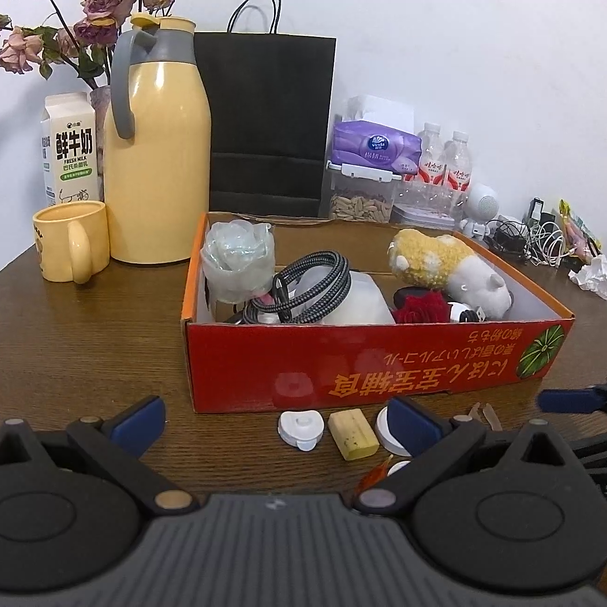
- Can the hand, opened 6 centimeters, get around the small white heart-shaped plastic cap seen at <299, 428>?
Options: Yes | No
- Yes
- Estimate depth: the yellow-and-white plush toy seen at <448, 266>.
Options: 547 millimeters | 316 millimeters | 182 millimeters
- 316 millimeters
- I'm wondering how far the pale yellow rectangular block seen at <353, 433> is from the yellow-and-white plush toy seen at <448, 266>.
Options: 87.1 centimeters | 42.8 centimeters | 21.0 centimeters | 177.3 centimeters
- 21.0 centimeters
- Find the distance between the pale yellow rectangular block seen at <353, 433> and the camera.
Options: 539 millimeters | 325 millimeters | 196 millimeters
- 196 millimeters
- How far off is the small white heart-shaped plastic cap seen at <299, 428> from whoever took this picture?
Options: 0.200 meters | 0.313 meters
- 0.200 meters
